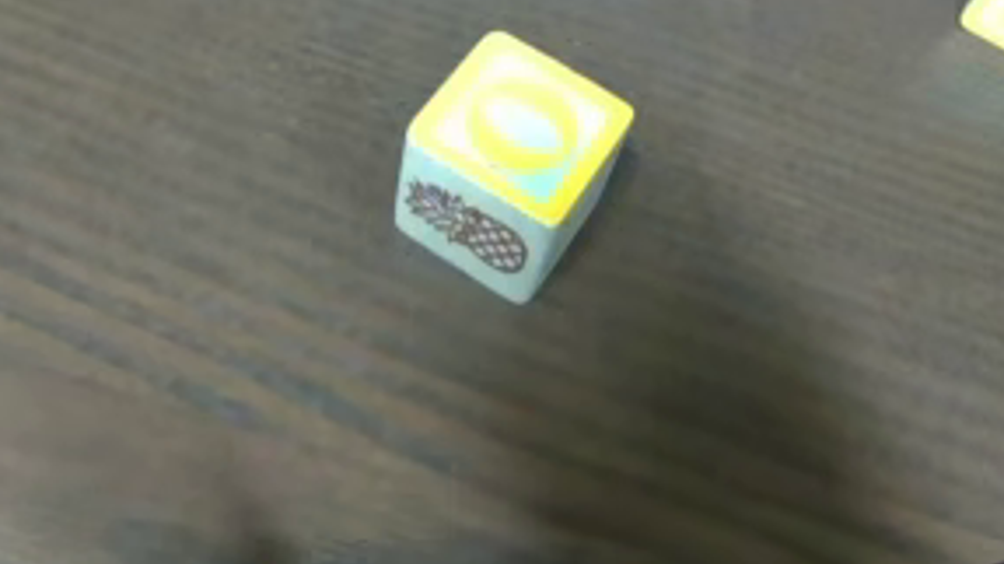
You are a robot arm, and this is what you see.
Is the block @ (519, 127) more than 1 cm wide, edge to edge? Answer yes or no. -> Yes.
What's the range from the camera to the block @ (519, 127)? Report lengths in cm. Roughly is fine. Answer in a sentence. -> The block @ (519, 127) sits 19 cm from the camera.
